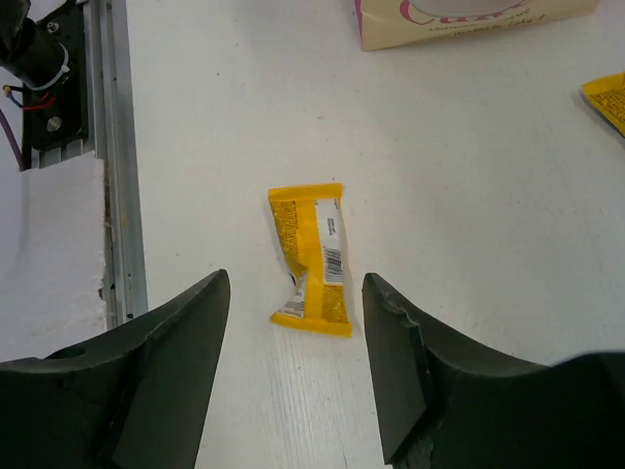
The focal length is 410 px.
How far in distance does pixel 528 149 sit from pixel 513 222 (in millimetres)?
67

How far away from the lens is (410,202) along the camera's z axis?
351mm

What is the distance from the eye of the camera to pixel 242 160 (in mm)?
404

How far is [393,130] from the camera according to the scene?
375 millimetres

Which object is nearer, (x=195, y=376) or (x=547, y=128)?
(x=195, y=376)

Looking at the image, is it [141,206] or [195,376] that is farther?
[141,206]

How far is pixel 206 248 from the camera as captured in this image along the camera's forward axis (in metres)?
0.39

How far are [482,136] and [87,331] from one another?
0.41 metres

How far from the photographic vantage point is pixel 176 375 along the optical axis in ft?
0.30

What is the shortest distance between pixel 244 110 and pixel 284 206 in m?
0.14

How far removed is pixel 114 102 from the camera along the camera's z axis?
473 mm

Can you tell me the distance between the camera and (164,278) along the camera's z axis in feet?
1.26

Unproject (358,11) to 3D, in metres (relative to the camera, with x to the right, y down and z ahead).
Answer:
(0.043, -0.206, 0.374)

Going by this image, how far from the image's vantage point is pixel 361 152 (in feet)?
1.24

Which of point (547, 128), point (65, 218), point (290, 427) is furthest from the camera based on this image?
point (65, 218)

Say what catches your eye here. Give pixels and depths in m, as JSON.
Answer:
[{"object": "yellow candy packet", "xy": [312, 256], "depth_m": 0.331}]

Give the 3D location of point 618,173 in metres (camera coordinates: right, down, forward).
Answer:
(0.243, -0.049, 0.318)

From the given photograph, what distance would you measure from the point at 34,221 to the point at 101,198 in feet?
0.29
